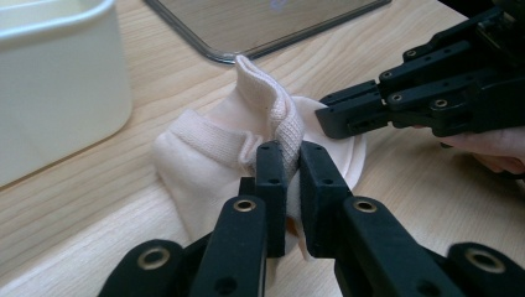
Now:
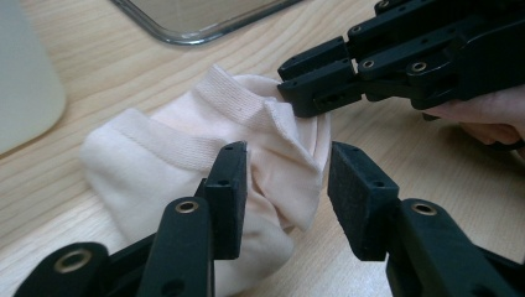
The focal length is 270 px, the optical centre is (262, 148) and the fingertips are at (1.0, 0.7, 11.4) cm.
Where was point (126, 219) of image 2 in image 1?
[187, 211]
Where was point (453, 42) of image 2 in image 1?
[471, 87]
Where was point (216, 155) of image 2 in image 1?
[255, 154]
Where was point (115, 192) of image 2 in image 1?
[177, 187]
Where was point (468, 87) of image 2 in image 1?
[481, 123]
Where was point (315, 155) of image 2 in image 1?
[349, 168]
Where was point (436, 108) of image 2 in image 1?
[452, 138]
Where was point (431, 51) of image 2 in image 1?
[452, 92]
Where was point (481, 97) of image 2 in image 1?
[491, 132]
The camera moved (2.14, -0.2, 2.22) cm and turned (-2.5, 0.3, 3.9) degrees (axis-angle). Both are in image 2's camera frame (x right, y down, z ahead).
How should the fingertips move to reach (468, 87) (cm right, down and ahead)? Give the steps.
Same point in image 1: (481, 123)
Lens distortion: small
Corrected for the turn = (481, 123) rotated by (2.5, -0.3, -3.9) degrees = (477, 96)
Disparity in x = 477 − 468 = 9 px, too small to triangulate
Estimated depth ≈ 11.0 cm
Right of the camera = (x − centre x) × depth / focal length = (468 − 262) × 11.0 / 270 = 8.4 cm
Down from the camera = (y − centre y) × depth / focal length = (87 − 148) × 11.0 / 270 = -2.5 cm
Offset = (right, down, depth) − fingertips = (8.4, -2.5, 11.0) − (1.0, 0.7, 11.4) = (7.4, -3.2, -0.4) cm
Between the fingers? no
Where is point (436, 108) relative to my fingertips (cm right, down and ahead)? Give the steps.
Same point in image 1: (452, 138)
Lens distortion: small, but the parallax is too slight for a reliable depth
Estimated depth ≈ 12.8 cm
Right of the camera = (x − centre x) × depth / focal length = (436 − 262) × 12.8 / 270 = 8.2 cm
Down from the camera = (y − centre y) × depth / focal length = (108 − 148) × 12.8 / 270 = -1.9 cm
Offset = (right, down, depth) − fingertips = (8.2, -1.9, 12.8) − (1.0, 0.7, 11.4) = (7.2, -2.6, 1.4) cm
Between the fingers? no
